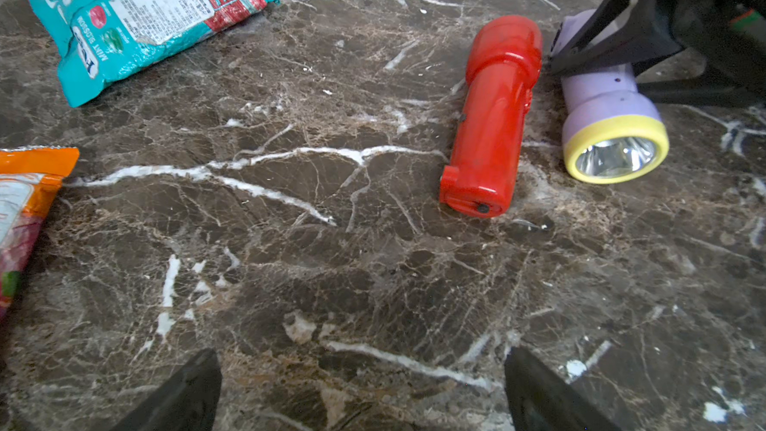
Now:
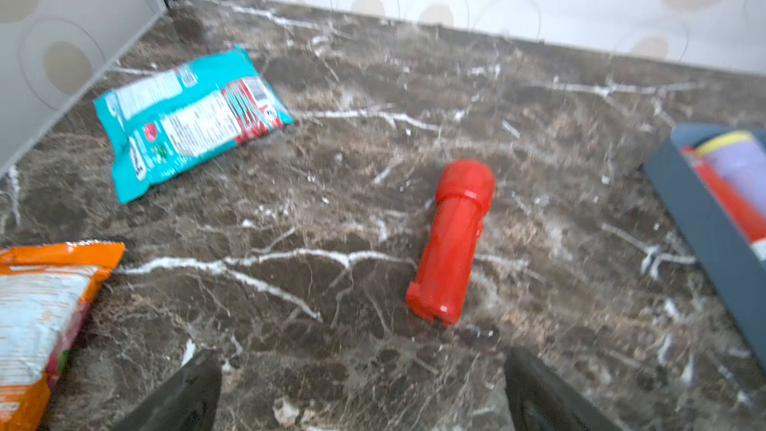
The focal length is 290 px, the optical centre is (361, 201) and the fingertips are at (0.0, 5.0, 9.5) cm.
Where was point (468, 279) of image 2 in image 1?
[517, 157]
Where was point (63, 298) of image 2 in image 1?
out of view
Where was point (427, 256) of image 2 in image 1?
[462, 135]
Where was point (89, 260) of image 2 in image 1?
[33, 169]
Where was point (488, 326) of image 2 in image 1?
[540, 218]
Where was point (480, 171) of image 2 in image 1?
[524, 29]
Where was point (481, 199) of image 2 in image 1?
[528, 64]
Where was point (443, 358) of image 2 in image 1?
[488, 256]
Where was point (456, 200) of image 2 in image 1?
[496, 66]
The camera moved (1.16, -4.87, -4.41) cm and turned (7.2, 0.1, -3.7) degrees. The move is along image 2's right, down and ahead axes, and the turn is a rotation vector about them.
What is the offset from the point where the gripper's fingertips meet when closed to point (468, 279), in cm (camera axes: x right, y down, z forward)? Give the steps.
Match in image 1: (517, 157)
Lens distortion: small, but non-square pixels can throw off triangulation
Depth by eye ≈ 20.8 cm
Right of the camera ≈ 7.6 cm
Down from the camera ≈ 5.2 cm
Offset = (right, down, depth) - fingertips = (7.6, 5.2, 20.8) - (0.0, 5.0, 9.5) = (7.6, 0.2, 11.3) cm
If I closed now, would that point be between the fingertips? no
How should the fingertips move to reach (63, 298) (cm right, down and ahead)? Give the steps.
Match in image 1: out of view, so can't triangulate
Depth by eye ≈ 18.5 cm
Right of the camera ≈ -19.1 cm
Down from the camera ≈ 5.8 cm
Offset = (right, down, depth) - fingertips = (-19.1, 5.8, 18.5) - (0.0, 5.0, 9.5) = (-19.1, 0.8, 9.0) cm
If I closed now, would that point be between the fingertips? no
